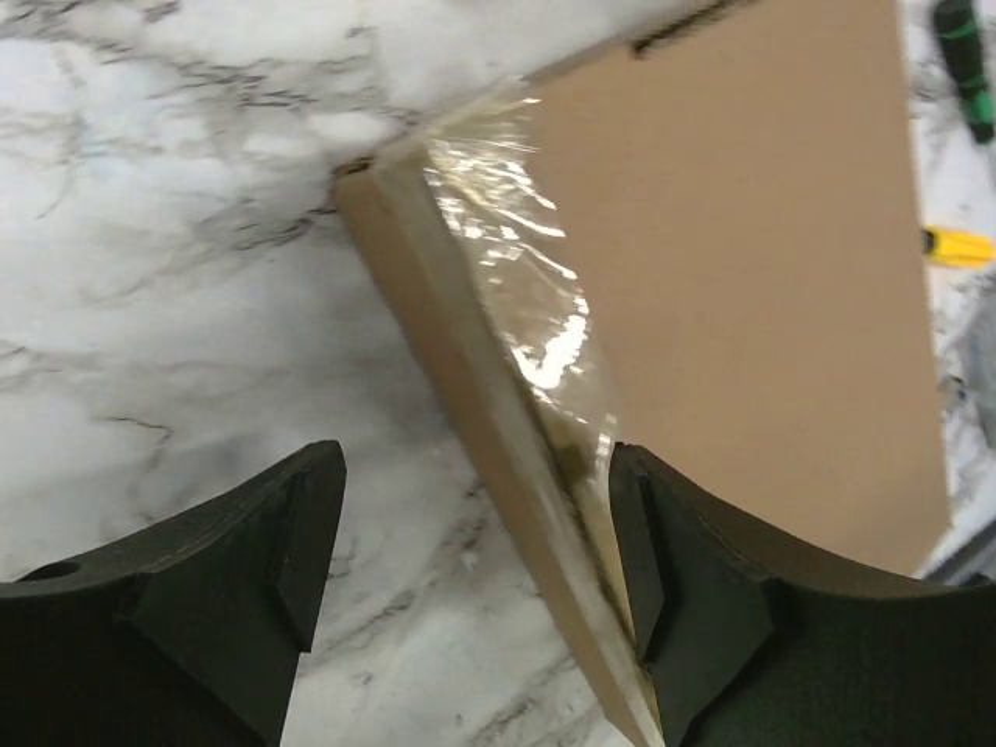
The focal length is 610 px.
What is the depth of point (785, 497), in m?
0.207
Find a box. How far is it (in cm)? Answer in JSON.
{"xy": [721, 164], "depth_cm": 16.2}
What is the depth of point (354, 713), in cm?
20.3
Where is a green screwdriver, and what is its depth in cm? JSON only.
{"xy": [956, 27], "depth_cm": 31.3}
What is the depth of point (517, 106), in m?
0.127
